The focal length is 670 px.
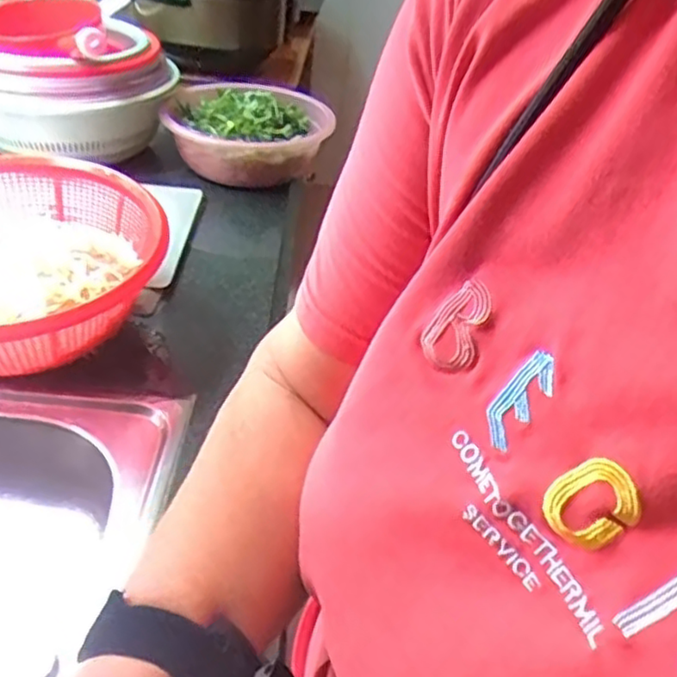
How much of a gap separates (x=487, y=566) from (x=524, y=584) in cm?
1.2

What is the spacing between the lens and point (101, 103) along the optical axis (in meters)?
0.929

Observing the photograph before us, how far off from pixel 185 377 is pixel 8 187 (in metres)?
0.306

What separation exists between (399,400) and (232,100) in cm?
92.8

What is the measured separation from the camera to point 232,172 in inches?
37.66

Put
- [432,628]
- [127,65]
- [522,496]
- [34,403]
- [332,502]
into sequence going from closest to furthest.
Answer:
[522,496] → [432,628] → [332,502] → [34,403] → [127,65]

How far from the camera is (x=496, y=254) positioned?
0.194 meters

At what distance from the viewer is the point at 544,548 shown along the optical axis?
0.186m

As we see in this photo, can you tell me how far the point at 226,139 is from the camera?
3.174ft

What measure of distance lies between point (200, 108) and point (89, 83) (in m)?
0.173

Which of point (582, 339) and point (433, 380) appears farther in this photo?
point (433, 380)

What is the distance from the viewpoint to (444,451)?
209mm

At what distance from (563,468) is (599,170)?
7.7 cm

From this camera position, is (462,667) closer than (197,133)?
Yes

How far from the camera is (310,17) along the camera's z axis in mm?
2025

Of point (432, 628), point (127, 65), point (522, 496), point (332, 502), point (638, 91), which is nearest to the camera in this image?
point (638, 91)

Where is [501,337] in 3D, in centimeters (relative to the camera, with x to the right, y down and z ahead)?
(4.7, 0.0, 19.3)

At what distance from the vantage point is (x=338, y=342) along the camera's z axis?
0.957ft

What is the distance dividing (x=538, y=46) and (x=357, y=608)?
0.191m

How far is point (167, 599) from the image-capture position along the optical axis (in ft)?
0.876

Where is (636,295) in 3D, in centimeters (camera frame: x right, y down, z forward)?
(7.3, -1.1, 16.4)

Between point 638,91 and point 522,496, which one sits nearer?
point 638,91

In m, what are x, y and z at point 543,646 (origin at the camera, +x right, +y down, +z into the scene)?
(0.056, 0.083, 0.181)
